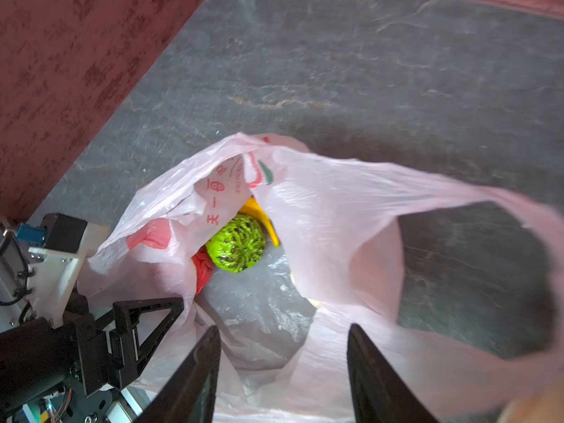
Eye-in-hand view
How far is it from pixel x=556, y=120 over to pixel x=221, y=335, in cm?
48.2 cm

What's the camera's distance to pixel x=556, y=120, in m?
0.290 m

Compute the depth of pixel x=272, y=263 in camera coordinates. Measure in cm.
32.0 cm

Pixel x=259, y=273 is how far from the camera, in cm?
32.0 cm

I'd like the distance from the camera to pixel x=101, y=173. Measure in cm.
43.1 cm

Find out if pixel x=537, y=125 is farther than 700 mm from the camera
no

